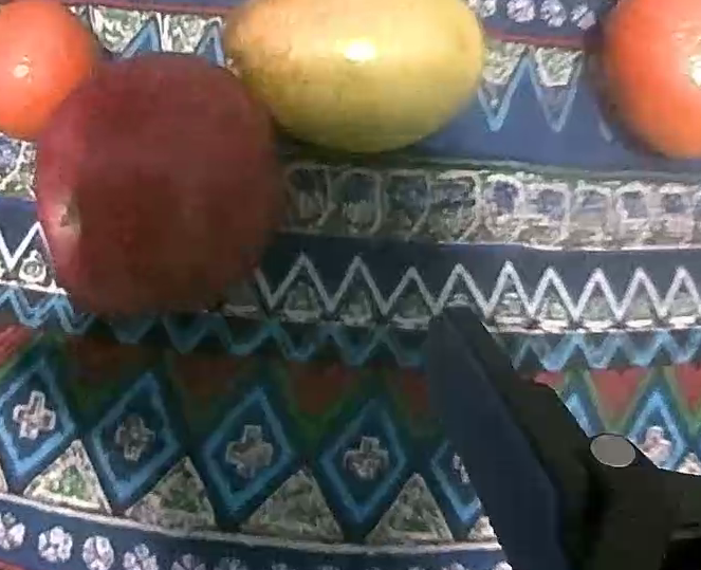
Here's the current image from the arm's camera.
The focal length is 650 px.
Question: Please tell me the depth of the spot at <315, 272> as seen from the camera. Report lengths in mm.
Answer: Its depth is about 215 mm.

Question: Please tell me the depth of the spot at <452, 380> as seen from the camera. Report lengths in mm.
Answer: Its depth is about 112 mm.

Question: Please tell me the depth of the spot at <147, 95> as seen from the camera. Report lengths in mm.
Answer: Its depth is about 151 mm.

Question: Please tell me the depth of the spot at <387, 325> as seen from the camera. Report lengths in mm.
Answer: Its depth is about 215 mm.

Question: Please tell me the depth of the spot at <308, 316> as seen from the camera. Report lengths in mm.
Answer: Its depth is about 213 mm.

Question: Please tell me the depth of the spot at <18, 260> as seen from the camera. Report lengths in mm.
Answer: Its depth is about 199 mm.

